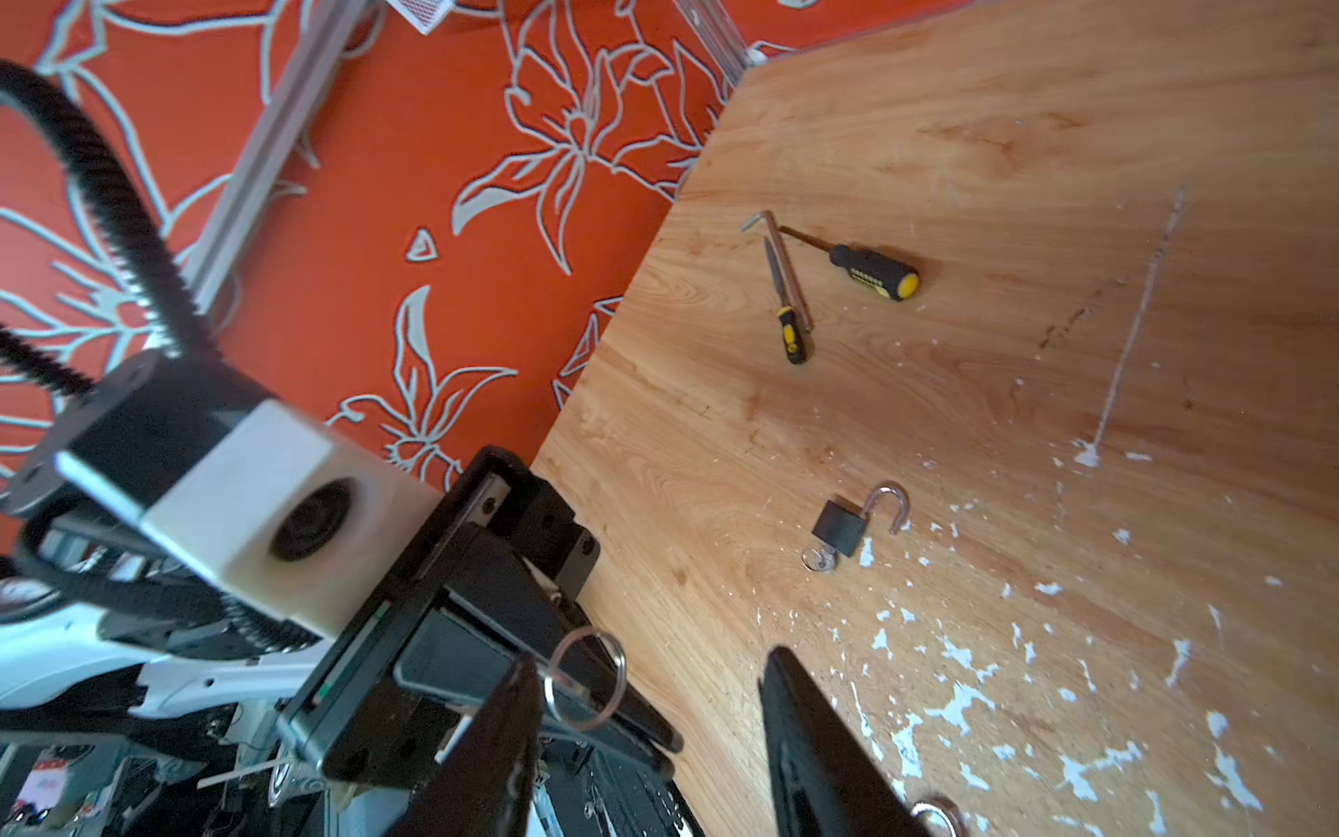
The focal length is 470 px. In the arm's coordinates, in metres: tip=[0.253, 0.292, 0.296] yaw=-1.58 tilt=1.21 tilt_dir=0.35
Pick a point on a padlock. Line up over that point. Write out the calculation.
Padlock: at (839, 530)
Going straight down, the gripper lands at: (991, 716)
Offset right in the picture ≈ -0.056 m
Offset up in the picture ≈ 0.112 m
Picture right, in the arm's axes = (cos(yaw), sin(yaw)) = (cos(-1.58), sin(-1.58)) = (-0.009, -1.000)
Picture up, in the arm's axes = (-sin(yaw), cos(yaw)) = (1.000, -0.009)
Move = offset right × picture right + offset up × picture up = -0.056 × (-0.009, -1.000) + 0.112 × (1.000, -0.009) = (0.113, 0.055) m
Target = tip + move = (0.253, 0.292) + (0.113, 0.055) = (0.366, 0.347) m
Distance to move = √(0.113² + 0.055²) = 0.126 m
Lined up before moving (within 0.02 m)? 0.126 ≥ 0.02, so no
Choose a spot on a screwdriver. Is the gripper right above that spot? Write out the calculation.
Screwdriver: at (890, 277)
Going straight down, the gripper lands at: (991, 716)
Offset right in the picture ≈ 0.038 m (measured parallel to the ground, though from here the point appears left of the landing spot)
Offset up in the picture ≈ 0.281 m
Picture right, in the arm's axes = (cos(yaw), sin(yaw)) = (cos(-1.58), sin(-1.58)) = (-0.009, -1.000)
Picture up, in the arm's axes = (-sin(yaw), cos(yaw)) = (1.000, -0.009)
Move = offset right × picture right + offset up × picture up = 0.038 × (-0.009, -1.000) + 0.281 × (1.000, -0.009) = (0.281, -0.041) m
Target = tip + move = (0.253, 0.292) + (0.281, -0.041) = (0.534, 0.251) m
Distance to move = √(0.281² + (-0.041)²) = 0.284 m
Lined up (within 0.02 m)? 0.284 ≥ 0.02, so no
